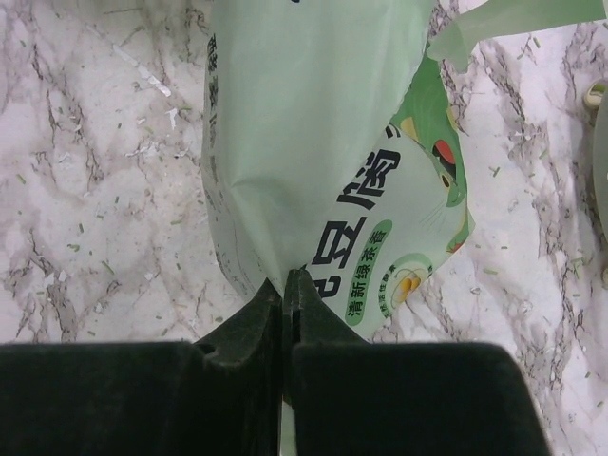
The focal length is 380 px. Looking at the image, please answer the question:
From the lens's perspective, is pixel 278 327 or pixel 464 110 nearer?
pixel 278 327

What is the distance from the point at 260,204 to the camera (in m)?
0.115

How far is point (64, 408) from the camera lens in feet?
0.100

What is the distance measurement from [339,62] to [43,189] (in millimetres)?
291

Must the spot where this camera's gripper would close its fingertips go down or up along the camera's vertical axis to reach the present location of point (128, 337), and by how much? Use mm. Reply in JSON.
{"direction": "down", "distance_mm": 67}

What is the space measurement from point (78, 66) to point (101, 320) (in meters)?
0.208

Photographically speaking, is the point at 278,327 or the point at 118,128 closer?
the point at 278,327

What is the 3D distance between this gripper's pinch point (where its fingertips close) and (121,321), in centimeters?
20.7

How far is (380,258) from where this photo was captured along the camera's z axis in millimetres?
174

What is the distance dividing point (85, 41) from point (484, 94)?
0.339 meters

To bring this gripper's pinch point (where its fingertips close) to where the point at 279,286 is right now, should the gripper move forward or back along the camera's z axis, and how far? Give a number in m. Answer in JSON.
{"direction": "back", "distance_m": 0.029}

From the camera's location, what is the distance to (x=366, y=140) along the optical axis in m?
0.118

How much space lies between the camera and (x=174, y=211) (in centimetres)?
30.0

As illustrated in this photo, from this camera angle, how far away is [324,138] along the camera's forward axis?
11.3cm

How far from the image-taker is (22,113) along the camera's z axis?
30.0 centimetres

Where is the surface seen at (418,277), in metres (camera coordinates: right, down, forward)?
(0.059, 0.025, 0.194)

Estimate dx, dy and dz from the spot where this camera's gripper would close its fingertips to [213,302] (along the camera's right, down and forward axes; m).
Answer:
(-0.067, 0.040, 0.148)

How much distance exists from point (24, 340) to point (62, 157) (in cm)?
14.7

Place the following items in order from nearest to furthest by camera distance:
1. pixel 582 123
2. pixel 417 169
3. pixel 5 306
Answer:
pixel 417 169, pixel 5 306, pixel 582 123

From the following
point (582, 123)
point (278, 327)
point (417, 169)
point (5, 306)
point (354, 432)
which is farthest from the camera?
point (582, 123)

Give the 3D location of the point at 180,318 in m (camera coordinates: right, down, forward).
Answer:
(-0.099, 0.071, 0.296)

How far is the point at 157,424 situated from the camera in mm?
30

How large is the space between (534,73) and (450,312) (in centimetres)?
21.9

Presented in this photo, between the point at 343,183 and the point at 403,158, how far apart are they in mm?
40

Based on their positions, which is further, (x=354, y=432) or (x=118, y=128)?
(x=118, y=128)

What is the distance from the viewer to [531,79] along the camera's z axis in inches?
12.67

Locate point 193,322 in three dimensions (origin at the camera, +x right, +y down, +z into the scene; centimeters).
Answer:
(-8.9, 7.4, 29.6)
